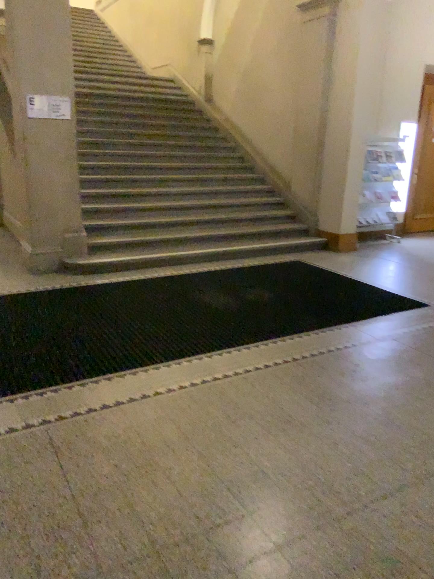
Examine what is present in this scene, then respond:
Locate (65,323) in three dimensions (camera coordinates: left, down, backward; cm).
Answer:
(119, 32, -378)

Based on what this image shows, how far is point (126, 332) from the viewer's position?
12.0 feet

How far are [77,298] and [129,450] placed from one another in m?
2.34

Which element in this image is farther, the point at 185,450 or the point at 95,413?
the point at 95,413

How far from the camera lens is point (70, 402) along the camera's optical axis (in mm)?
2688

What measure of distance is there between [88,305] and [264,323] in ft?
5.09

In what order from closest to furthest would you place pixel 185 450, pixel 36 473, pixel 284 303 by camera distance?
pixel 36 473, pixel 185 450, pixel 284 303

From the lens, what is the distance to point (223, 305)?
14.2 ft

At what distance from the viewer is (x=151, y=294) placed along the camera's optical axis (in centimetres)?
460

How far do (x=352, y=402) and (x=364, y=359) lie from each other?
628 millimetres

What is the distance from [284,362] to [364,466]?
1.11m

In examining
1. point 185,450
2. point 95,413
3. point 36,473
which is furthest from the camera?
point 95,413

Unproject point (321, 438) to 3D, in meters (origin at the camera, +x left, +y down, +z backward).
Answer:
(-0.53, 0.79, -2.43)

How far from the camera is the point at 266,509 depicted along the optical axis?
195 centimetres

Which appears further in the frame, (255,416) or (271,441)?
(255,416)

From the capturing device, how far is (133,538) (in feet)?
5.87

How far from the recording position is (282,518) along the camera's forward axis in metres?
1.90

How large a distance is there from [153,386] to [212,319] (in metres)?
1.22

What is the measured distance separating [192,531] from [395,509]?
0.85 meters

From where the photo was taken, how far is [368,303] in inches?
176

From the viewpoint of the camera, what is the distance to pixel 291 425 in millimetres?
2539

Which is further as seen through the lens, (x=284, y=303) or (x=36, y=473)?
(x=284, y=303)

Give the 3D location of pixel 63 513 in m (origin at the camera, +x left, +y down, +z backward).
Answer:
(0.61, 0.91, -1.90)
